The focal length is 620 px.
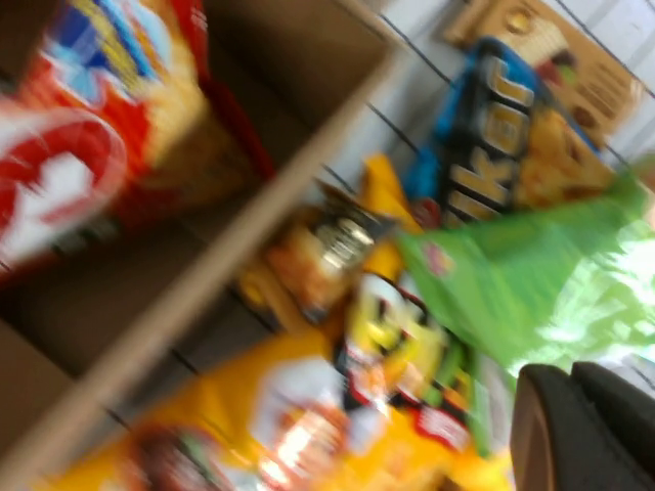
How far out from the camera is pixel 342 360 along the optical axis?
0.282 m

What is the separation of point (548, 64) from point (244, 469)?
30.4cm

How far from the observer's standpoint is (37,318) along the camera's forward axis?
309 millimetres

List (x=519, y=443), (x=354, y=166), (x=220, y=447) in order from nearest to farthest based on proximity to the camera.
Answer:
1. (x=519, y=443)
2. (x=220, y=447)
3. (x=354, y=166)

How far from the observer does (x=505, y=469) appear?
0.325 metres

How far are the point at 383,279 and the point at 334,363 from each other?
0.045 m

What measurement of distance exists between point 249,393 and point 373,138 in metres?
0.176

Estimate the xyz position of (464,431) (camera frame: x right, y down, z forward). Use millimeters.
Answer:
(72, 91, 318)

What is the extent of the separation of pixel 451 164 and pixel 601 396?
0.251 meters

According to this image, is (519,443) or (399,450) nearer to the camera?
(519,443)

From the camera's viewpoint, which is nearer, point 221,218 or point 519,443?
point 519,443

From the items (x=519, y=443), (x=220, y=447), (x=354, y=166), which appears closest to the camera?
(x=519, y=443)

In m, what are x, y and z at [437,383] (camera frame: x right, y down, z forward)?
(0.056, 0.064, 0.304)

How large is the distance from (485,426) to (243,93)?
0.220 m

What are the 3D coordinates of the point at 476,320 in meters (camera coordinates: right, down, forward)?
(0.071, 0.031, 0.287)

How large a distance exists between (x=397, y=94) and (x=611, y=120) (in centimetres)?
14.0

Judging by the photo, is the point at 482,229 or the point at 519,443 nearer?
the point at 519,443

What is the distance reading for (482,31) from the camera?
0.391m

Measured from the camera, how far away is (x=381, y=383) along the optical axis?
0.945ft

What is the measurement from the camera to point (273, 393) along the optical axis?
0.920 feet

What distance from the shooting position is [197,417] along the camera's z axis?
0.916 feet

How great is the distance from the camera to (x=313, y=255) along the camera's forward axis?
0.917ft

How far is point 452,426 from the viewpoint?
31.2 centimetres
